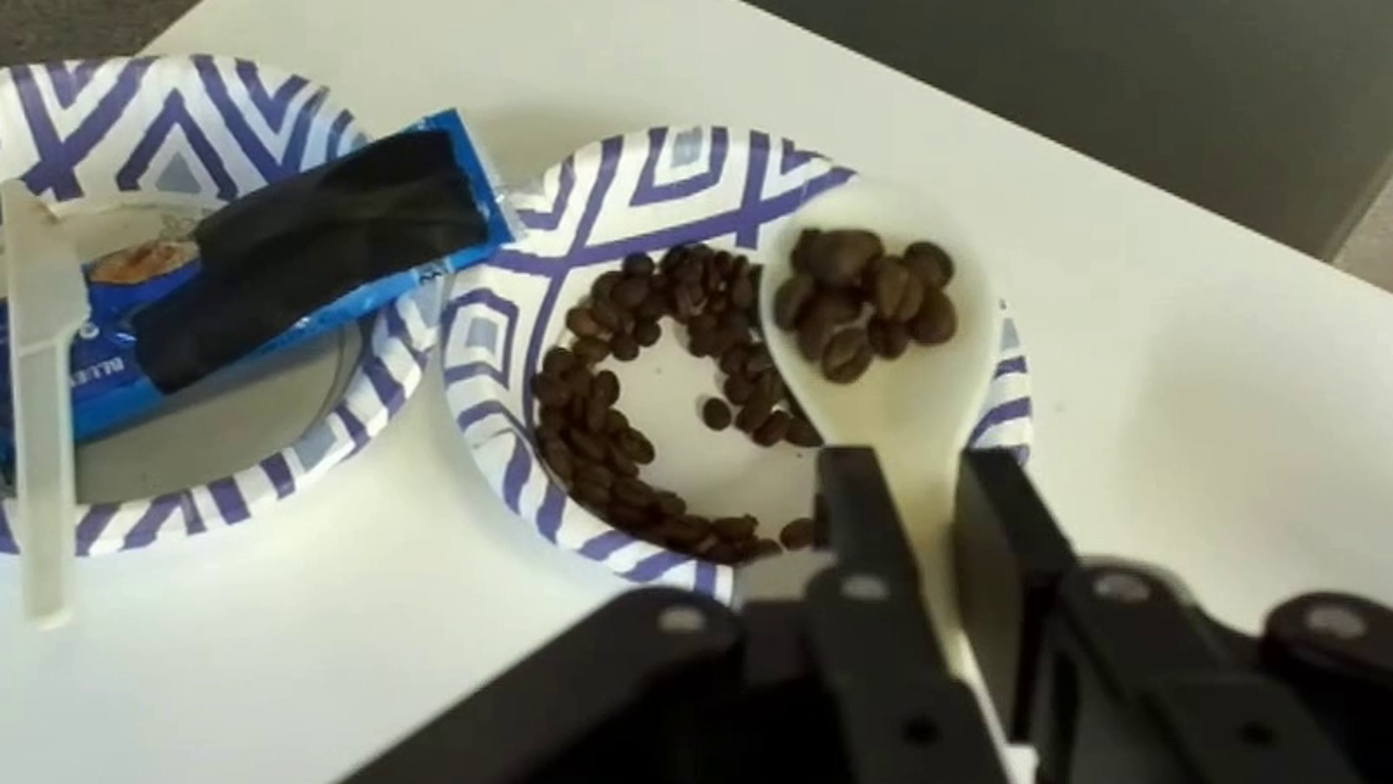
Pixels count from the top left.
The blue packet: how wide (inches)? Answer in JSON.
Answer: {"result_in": 1.5}
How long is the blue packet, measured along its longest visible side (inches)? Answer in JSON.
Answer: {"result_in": 4.2}
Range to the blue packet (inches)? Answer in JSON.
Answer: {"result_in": 12.0}
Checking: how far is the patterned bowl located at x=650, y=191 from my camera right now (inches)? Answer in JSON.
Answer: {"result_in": 14.0}
